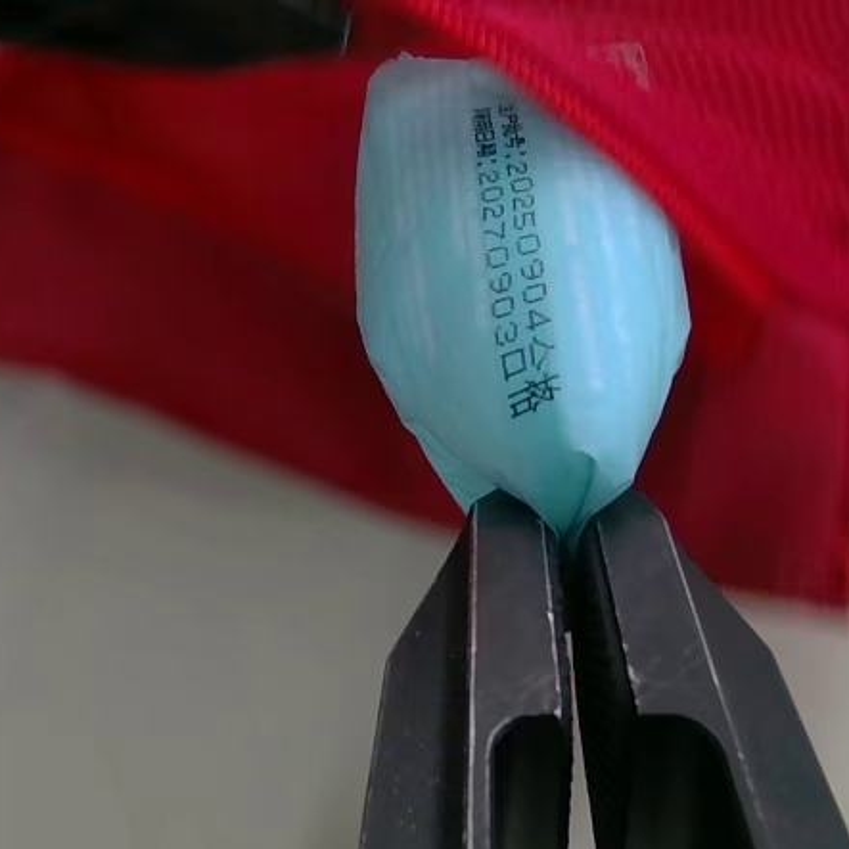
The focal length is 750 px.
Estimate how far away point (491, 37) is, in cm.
9.2
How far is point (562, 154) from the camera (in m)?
0.087
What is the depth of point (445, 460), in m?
0.087
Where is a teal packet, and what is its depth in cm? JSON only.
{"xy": [520, 269], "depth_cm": 8.3}
